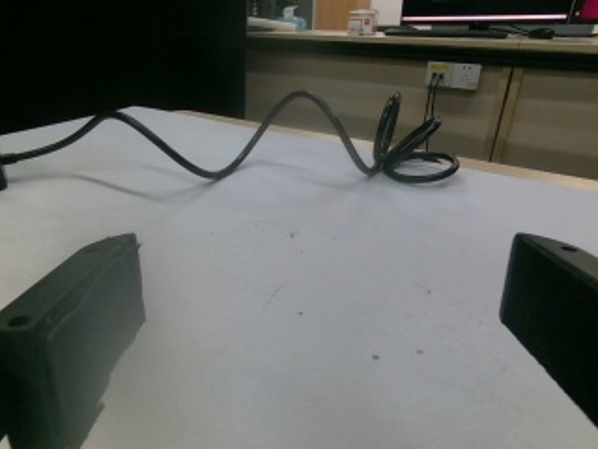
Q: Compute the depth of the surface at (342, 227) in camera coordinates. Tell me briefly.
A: 0.30 m, roughly.
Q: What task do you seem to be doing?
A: No clear task is under way; my gripper is open and empty over the table, with a black cable lying further back.
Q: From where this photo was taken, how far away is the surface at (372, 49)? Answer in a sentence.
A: It's 1.43 m away.
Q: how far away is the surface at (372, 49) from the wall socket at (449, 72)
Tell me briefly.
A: Looks like 0.28 m.
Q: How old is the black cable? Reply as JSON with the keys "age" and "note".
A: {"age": null, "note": "The cable's age can't be told from the photo."}
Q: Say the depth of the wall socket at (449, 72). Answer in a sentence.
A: The depth is 1.32 m.
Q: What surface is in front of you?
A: A pale, flat tabletop
